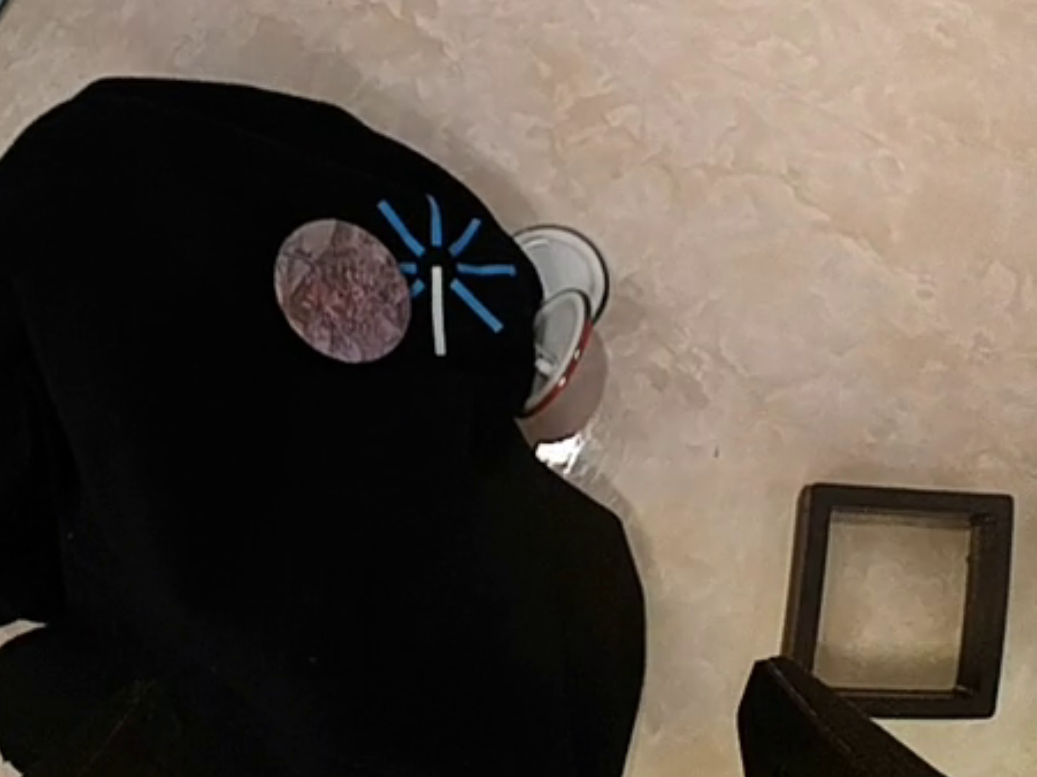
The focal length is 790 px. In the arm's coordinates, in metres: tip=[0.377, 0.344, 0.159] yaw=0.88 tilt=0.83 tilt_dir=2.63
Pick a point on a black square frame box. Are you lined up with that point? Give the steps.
Black square frame box: at (985, 516)
Spot straight below the gripper: (528, 661)
Gap right in the picture: about 0.142 m
Gap up in the picture: about 0.025 m
Picture right, in the arm's axes = (cos(yaw), sin(yaw)) = (cos(0.88), sin(0.88)) = (0.637, 0.771)
Picture up, in the arm's axes = (-sin(yaw), cos(yaw)) = (-0.771, 0.637)
Move = gap right * picture right + gap up * picture up = 0.142 * (0.637, 0.771) + 0.025 * (-0.771, 0.637) = (0.071, 0.125) m
New position = tip + move = (0.377, 0.344) + (0.071, 0.125) = (0.448, 0.469) m
Distance to move = sqrt(0.071^2 + 0.125^2) = 0.144 m
Lined up (within 0.02 m)? 0.144 >= 0.02, so no
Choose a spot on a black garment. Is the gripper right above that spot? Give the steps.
Black garment: at (72, 391)
Spot straight below the gripper: (528, 661)
Gap right in the picture: about -0.097 m
Gap up in the picture: about 0.061 m
Picture right, in the arm's axes = (cos(yaw), sin(yaw)) = (cos(0.88), sin(0.88)) = (0.637, 0.771)
Picture up, in the arm's axes = (-sin(yaw), cos(yaw)) = (-0.771, 0.637)
Move = gap right * picture right + gap up * picture up = -0.097 * (0.637, 0.771) + 0.061 * (-0.771, 0.637) = (-0.109, -0.036) m
New position = tip + move = (0.377, 0.344) + (-0.109, -0.036) = (0.268, 0.308) m
Distance to move = sqrt((-0.109)^2 + (-0.036)^2) = 0.115 m
Lined up (within 0.02 m)? 0.115 >= 0.02, so no
